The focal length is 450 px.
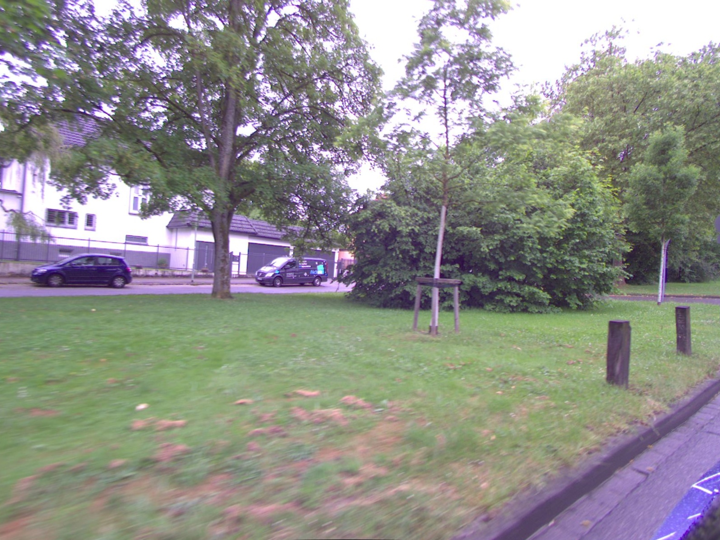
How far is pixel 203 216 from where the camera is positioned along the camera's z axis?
1424cm

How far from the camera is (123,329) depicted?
7560 millimetres

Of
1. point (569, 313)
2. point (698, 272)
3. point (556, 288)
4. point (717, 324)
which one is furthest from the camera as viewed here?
point (698, 272)

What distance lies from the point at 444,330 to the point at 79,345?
602 centimetres

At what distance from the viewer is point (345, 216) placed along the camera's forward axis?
19.3 meters

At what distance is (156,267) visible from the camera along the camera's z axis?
2736 cm

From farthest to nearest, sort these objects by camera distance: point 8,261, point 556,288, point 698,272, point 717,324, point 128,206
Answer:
point 698,272 → point 128,206 → point 8,261 → point 556,288 → point 717,324

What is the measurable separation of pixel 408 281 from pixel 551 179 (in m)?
6.23

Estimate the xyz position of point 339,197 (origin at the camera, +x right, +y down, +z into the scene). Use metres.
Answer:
(-0.72, -2.50, 15.90)

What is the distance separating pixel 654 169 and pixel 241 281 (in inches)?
880

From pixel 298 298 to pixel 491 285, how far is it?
753 centimetres

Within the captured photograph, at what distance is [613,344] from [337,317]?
543cm

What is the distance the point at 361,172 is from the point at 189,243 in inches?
676

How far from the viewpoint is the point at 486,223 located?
14.7 m

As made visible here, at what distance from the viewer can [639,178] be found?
17.9 meters

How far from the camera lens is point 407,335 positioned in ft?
26.1

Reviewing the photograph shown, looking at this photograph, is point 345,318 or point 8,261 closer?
point 345,318

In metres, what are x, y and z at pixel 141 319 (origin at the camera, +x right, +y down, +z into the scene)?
(-4.32, 0.94, 8.74)

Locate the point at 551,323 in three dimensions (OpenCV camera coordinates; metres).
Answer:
(4.86, 1.30, 11.47)

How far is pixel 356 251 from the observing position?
17088 millimetres

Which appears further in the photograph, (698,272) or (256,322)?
(698,272)

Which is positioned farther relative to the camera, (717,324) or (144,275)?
(144,275)

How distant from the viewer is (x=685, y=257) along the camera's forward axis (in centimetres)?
3787
